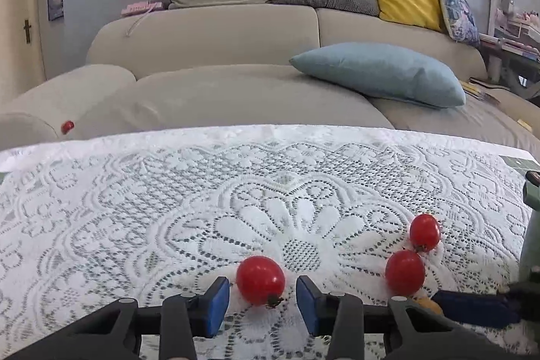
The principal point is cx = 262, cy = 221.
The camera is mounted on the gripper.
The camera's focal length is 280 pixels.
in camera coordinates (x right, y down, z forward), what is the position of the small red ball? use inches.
-18.0, -8.2, 20.7

